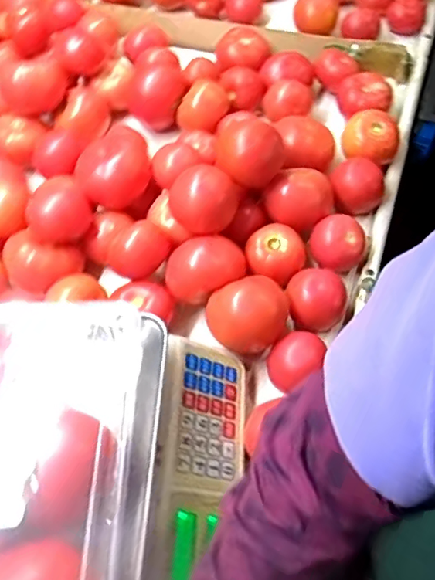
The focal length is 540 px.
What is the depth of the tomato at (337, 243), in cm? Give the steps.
Edges: (338, 213), (338, 273)
Physical span ~ 7.0 cm
Apparent span = 273 - 213 = 60 px
Depth = focal length * physical span / apparent span = 540 * 7.0 / 60 = 63.0 cm
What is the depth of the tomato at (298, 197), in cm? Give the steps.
Edges: (262, 201), (334, 201)
Physical span ~ 8.6 cm
Apparent span = 334 - 262 = 72 px
Depth = focal length * physical span / apparent span = 540 * 8.6 / 72 = 64.5 cm
